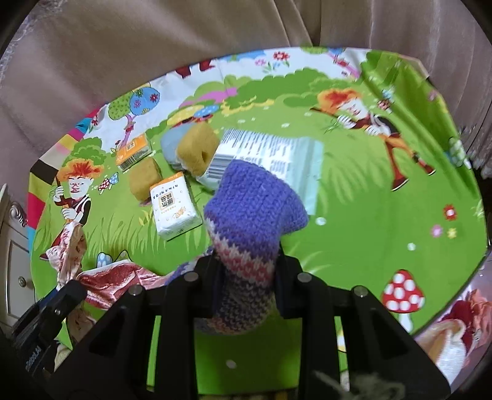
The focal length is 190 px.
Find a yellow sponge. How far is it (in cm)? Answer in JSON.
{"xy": [197, 147], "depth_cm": 20.3}
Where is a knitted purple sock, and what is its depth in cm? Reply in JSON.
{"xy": [253, 207], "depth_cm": 9.1}
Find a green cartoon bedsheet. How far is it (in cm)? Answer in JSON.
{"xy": [397, 225], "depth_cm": 16.7}
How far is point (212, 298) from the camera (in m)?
0.07
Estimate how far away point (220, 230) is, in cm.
9.0
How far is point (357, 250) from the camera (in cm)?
16.5
